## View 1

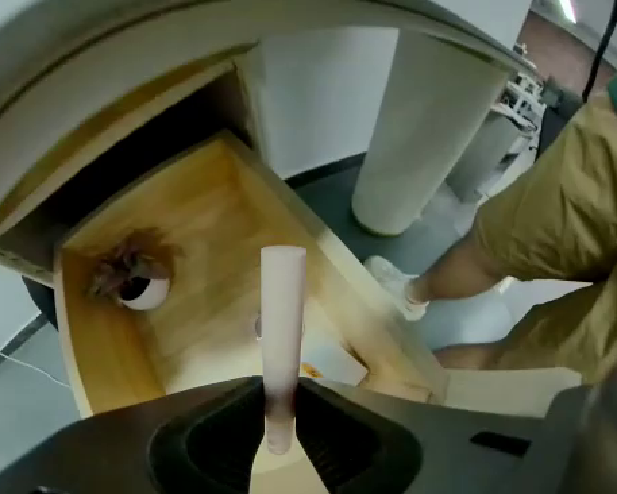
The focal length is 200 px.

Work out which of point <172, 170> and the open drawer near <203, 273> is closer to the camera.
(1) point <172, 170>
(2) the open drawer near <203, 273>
(1)
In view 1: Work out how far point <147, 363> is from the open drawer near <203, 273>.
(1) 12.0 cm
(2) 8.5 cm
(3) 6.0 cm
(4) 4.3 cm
(1)
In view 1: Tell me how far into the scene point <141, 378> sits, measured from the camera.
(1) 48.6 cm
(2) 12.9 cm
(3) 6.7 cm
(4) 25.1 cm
(2)
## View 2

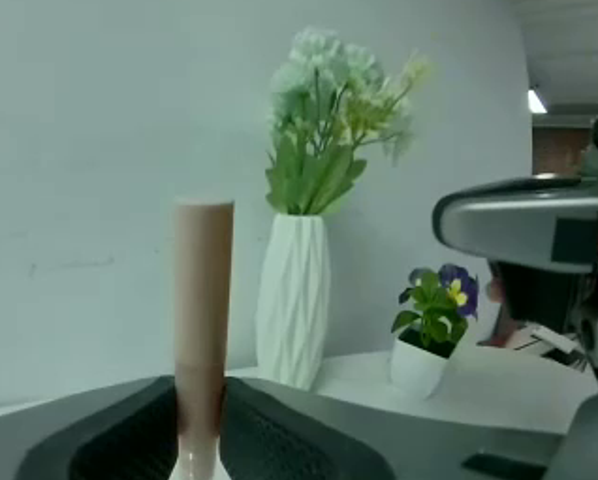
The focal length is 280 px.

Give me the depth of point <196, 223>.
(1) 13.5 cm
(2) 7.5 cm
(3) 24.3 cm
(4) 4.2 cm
(2)
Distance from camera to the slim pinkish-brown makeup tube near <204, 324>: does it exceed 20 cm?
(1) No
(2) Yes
(1)
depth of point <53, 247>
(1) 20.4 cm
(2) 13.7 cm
(1)
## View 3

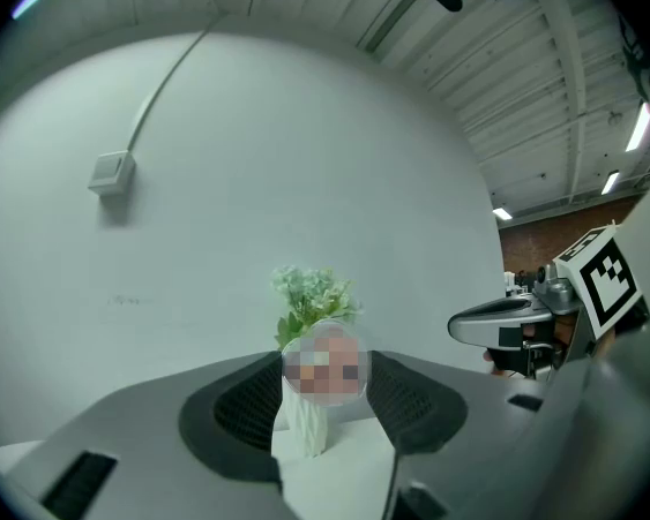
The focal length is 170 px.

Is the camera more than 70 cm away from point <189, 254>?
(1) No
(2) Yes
(1)
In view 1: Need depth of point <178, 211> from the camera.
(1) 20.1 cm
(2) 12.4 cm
(1)
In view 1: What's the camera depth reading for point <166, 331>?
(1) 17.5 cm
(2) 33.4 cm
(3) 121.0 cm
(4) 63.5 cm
(1)
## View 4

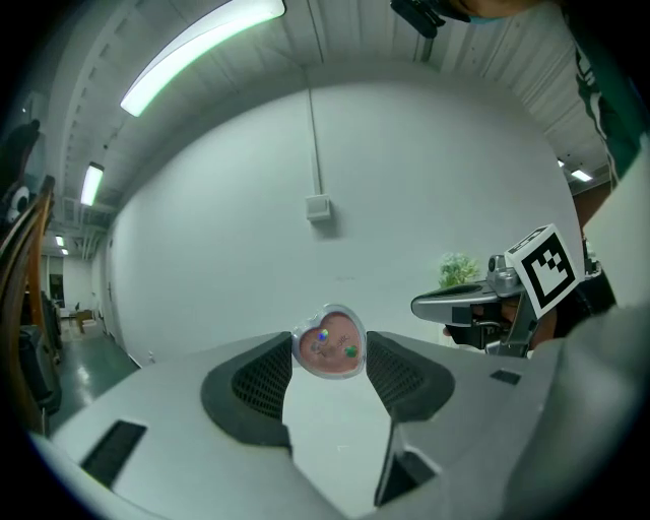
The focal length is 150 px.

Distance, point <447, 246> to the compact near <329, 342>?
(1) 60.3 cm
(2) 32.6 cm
(1)
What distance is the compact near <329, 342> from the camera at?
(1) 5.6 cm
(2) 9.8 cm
(2)
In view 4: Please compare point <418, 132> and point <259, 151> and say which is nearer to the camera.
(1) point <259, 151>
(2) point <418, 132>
(2)
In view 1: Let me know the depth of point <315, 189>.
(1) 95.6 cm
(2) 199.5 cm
(1)
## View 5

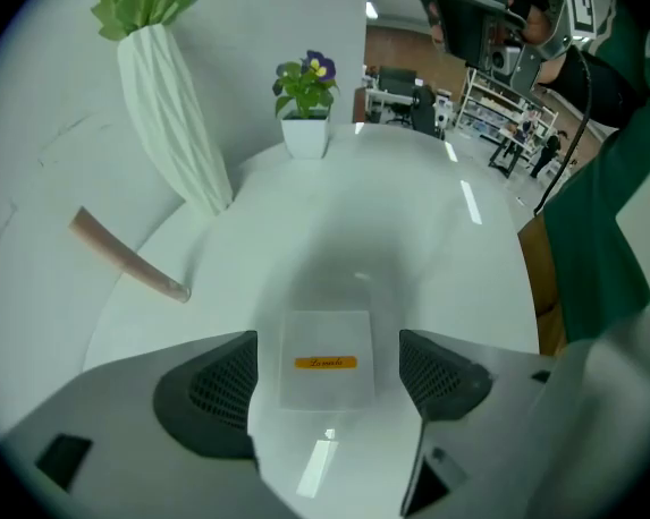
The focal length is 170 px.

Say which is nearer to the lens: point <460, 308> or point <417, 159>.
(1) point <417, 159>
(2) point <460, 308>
(2)
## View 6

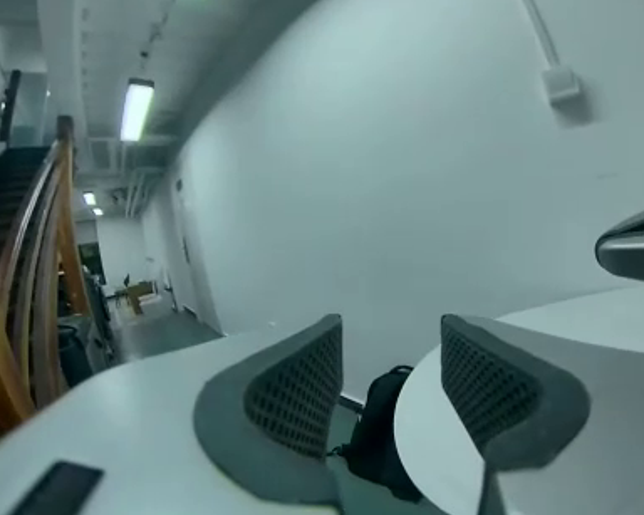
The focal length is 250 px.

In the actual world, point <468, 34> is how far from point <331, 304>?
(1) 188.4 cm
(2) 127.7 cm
(2)
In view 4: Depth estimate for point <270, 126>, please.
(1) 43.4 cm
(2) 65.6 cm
(2)
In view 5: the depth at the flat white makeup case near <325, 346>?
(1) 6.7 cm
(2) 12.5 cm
(2)
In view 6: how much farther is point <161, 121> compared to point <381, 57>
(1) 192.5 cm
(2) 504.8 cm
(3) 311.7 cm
(1)
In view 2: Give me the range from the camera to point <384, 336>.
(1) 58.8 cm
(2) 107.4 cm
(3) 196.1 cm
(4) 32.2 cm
(1)
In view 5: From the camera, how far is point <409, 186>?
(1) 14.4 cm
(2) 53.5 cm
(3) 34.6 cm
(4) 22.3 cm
(4)
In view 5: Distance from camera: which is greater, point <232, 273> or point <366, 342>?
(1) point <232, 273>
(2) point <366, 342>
(1)
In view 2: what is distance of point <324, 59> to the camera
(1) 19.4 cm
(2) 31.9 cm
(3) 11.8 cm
(1)
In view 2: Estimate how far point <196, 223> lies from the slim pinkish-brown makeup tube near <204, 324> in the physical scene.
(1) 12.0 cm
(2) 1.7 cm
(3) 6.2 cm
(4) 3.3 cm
(4)
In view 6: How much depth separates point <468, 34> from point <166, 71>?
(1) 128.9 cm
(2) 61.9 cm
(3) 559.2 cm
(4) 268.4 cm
(1)
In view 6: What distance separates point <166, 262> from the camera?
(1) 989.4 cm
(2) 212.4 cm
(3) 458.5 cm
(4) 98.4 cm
(3)
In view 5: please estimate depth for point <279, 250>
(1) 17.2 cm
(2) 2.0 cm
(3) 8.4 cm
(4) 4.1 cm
(1)
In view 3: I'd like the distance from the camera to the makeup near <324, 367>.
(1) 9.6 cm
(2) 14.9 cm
(1)
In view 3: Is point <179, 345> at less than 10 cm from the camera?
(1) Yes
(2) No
(2)
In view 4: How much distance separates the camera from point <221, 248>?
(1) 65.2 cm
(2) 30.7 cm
(1)
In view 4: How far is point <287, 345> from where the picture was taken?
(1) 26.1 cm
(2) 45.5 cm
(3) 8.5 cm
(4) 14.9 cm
(3)
